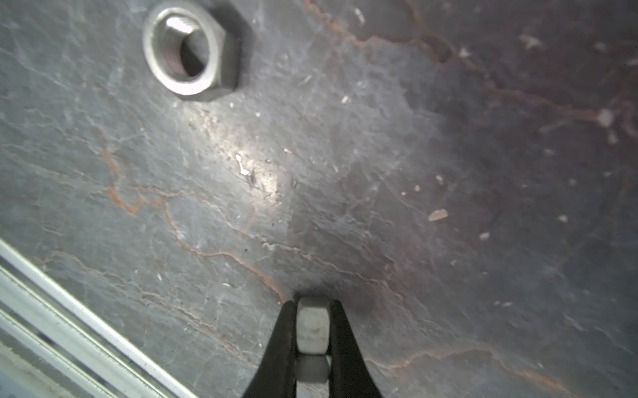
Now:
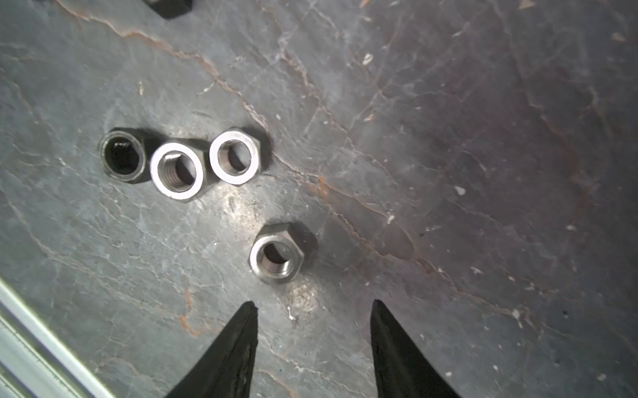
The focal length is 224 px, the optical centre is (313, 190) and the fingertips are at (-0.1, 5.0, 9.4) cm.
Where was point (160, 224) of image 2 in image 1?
[43, 52]
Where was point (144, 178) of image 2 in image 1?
out of view
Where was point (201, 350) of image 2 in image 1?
[145, 231]
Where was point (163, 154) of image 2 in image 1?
out of view
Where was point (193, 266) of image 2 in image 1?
[103, 111]
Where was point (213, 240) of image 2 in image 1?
[115, 64]
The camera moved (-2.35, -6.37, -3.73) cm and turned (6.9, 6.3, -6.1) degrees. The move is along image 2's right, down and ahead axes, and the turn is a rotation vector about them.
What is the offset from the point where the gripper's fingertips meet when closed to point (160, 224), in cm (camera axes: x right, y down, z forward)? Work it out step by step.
Same point in image 1: (43, 52)
Lens distortion: small
With the camera's turn undone = (43, 52) rotated by (-6.9, -6.3, 6.1) degrees = (16, 40)
Shift in y = 40 − 224 = -184 px
Pixels from centre = 40 − 190 = -150 px
Depth = (focal length × move down − pixels from centre × move ahead) / shift = (224 × (-6.37) − (-150) × (-3.73)) / (-184) = (-1426.88 − 559.5) / (-184) = -1986.38 / (-184) = 10.8 cm
Right of the camera = (x − centre x) × depth / focal length = (160 − 313) × 10.8 / 224 = -7.4 cm
Down from the camera = (y − centre y) × depth / focal length = (224 − 190) × 10.8 / 224 = 1.6 cm
From the fingertips = (right, down, depth) − fingertips = (-7.4, 1.6, 10.8) − (-0.1, 5.0, 9.4) = (-7.3, -3.4, 1.4) cm
Between the fingers? no
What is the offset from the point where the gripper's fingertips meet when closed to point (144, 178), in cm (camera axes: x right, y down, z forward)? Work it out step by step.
Same point in image 1: out of view, so can't triangulate
Depth ≈ 9.9 cm
Right of the camera = (x − centre x) × depth / focal length = (144 − 313) × 9.9 / 224 = -7.5 cm
Down from the camera = (y − centre y) × depth / focal length = (178 − 190) × 9.9 / 224 = -0.5 cm
From the fingertips = (right, down, depth) − fingertips = (-7.5, -0.5, 9.9) − (-0.1, 5.0, 9.4) = (-7.4, -5.5, 0.5) cm
Between the fingers? no
